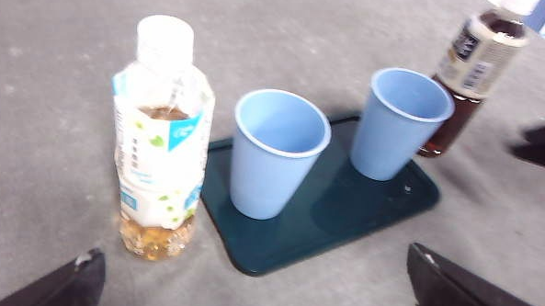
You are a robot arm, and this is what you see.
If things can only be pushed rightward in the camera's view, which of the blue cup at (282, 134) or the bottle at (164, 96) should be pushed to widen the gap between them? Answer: the blue cup
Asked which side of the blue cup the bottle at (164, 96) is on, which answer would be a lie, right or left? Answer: right
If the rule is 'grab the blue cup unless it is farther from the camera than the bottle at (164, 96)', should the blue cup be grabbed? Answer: no
